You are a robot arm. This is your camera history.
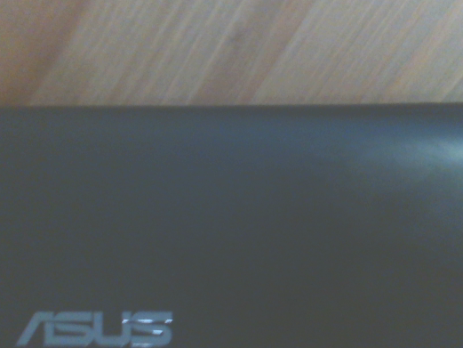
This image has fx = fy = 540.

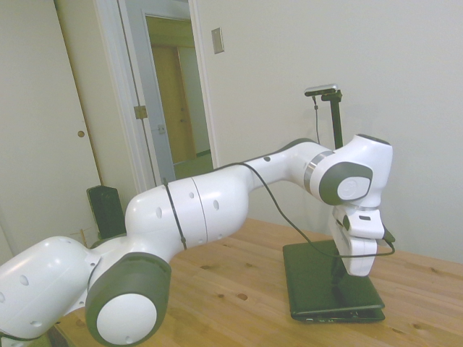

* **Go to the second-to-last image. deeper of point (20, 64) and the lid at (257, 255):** point (20, 64)
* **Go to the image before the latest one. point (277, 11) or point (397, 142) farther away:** point (277, 11)
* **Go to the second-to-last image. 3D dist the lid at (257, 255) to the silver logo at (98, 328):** 0.048 meters
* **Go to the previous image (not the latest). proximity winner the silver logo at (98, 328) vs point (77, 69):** the silver logo at (98, 328)
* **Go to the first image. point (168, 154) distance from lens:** 0.145 meters
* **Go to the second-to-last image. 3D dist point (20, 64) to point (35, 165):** 0.051 meters
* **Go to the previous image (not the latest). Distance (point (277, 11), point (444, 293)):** 0.099 meters
